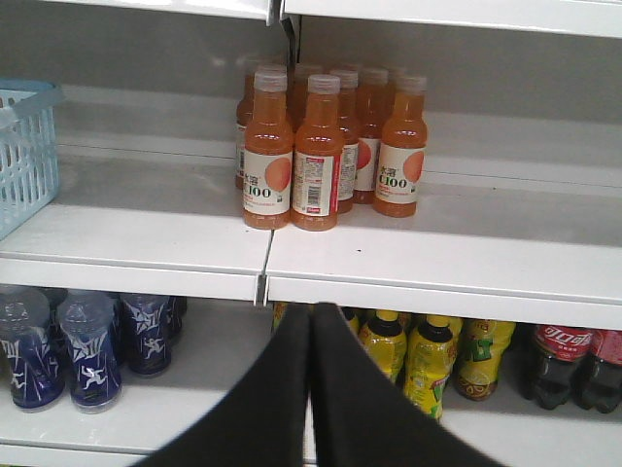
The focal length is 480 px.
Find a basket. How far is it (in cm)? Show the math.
Location: (29, 160)
Endpoints: (31, 81), (31, 215)
Span in pixels = 215 - 81 = 134 px
Real span ≈ 17.8 cm
Depth = focal length · real span / span in pixels = 480 · 17.8 / 134 = 63.8 cm
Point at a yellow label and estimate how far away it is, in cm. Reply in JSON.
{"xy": [387, 350], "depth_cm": 65.8}
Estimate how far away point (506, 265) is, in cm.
59.3
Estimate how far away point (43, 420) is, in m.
0.691
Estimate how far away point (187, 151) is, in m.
0.836
